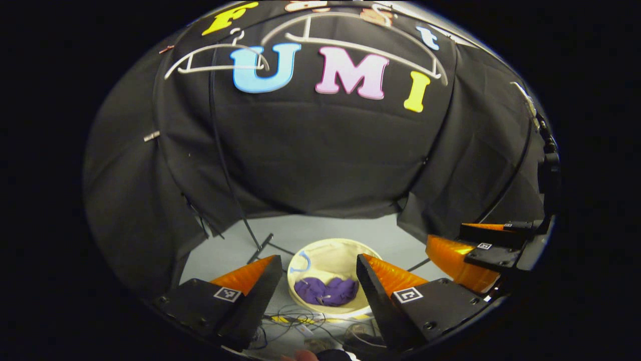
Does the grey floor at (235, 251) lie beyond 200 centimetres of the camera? no
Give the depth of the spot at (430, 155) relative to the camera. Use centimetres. 88.5
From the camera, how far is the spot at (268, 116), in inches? 24.4
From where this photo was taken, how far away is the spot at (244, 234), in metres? 1.070
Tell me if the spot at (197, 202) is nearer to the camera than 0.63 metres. no
